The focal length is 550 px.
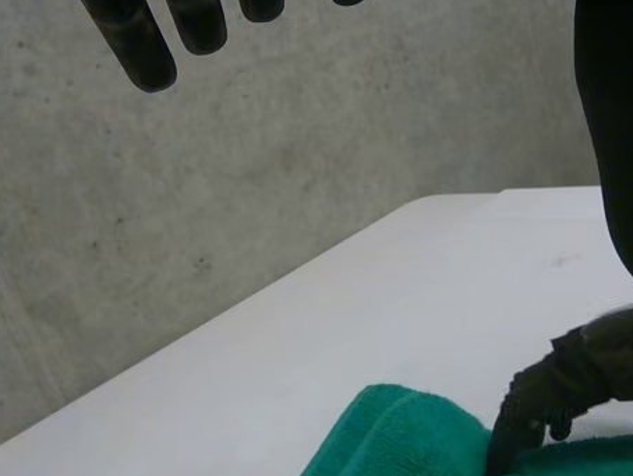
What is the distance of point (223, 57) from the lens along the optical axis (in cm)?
74.6

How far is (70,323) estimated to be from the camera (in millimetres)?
644

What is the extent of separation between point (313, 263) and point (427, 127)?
0.372m

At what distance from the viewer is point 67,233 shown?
638 millimetres

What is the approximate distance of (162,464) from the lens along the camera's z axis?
46.2cm

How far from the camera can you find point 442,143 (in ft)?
3.412

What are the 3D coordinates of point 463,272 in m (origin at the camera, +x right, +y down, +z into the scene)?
(0.168, 0.040, 0.614)

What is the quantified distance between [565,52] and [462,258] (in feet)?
3.192

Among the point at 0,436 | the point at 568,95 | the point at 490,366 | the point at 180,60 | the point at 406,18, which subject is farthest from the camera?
the point at 568,95

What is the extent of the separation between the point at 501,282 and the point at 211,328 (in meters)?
0.366

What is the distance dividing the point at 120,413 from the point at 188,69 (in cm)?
42.1

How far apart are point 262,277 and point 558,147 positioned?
919mm

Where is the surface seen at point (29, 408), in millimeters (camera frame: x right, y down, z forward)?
(-305, 182, 622)

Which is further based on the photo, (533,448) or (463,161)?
(463,161)

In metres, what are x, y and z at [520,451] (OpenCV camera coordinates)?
(0.097, 0.101, 0.255)

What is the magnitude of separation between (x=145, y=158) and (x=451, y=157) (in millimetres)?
607

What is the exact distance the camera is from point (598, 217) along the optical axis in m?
0.635

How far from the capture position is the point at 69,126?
0.631 metres

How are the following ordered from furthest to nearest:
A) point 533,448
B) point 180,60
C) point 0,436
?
point 180,60 → point 0,436 → point 533,448

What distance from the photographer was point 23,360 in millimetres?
617

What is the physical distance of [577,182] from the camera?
140.5cm

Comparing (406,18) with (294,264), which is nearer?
(294,264)

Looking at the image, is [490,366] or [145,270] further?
[145,270]
